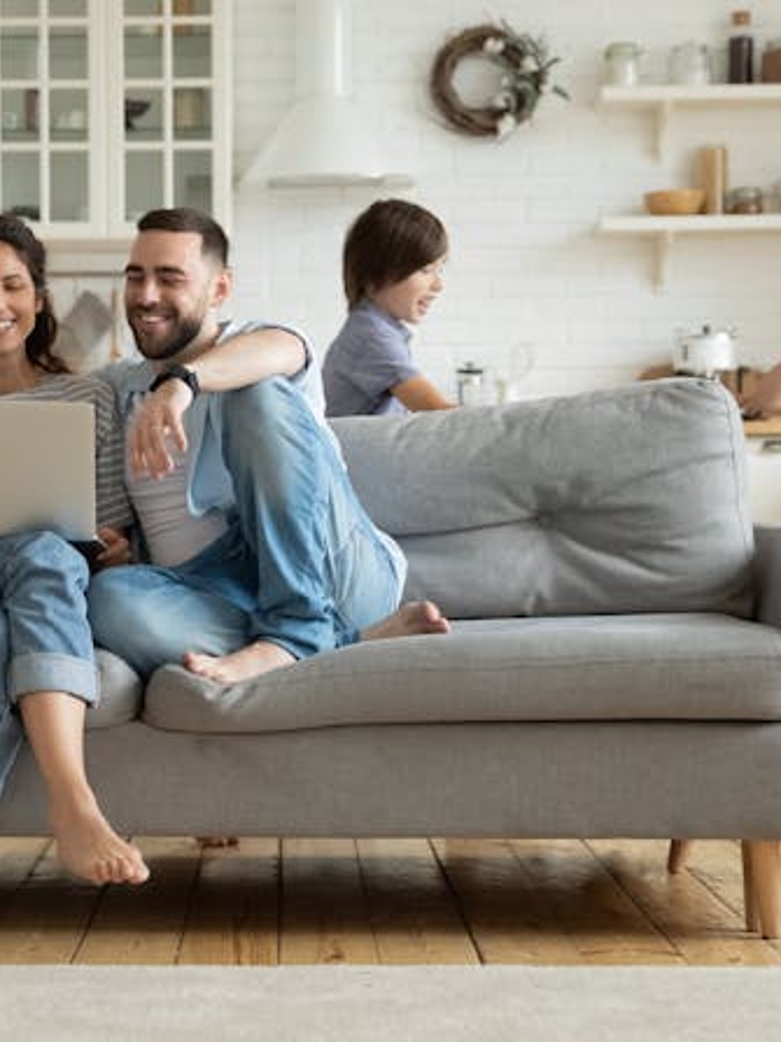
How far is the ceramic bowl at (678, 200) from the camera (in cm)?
604.3
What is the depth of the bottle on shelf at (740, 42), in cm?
605.9
